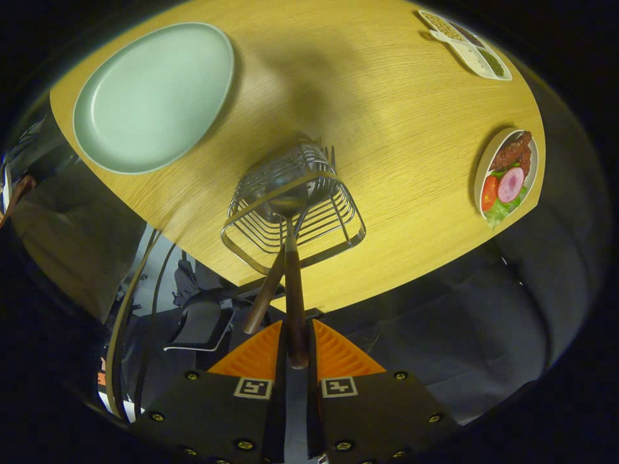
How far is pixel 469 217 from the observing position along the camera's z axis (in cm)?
29.7

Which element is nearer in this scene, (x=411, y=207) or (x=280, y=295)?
(x=411, y=207)

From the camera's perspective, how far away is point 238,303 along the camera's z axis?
73.6 centimetres

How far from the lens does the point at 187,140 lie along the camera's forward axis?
0.528ft

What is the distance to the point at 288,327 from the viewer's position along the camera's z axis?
0.12 metres

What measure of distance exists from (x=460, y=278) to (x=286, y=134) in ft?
2.21

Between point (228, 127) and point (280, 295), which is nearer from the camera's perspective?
point (228, 127)

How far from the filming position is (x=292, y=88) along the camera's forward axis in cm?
15.1

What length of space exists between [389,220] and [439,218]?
94mm

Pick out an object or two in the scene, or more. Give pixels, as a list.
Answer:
- wire cutlery holder [252, 205]
- pale green oval plate [154, 97]
- brown-handled fork [264, 299]
- spoon [294, 283]

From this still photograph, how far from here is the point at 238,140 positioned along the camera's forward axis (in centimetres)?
18.5

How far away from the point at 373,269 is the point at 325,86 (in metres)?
0.33

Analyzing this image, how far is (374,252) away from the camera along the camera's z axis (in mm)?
333

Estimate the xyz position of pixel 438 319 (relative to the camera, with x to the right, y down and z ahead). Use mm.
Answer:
(399, 301, 505)

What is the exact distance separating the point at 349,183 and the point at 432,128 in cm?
13.0

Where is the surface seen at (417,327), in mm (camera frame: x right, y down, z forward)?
(339, 332, 531)

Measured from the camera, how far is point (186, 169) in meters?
0.20

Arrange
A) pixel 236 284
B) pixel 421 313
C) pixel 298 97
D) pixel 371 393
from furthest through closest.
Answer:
pixel 421 313, pixel 236 284, pixel 298 97, pixel 371 393
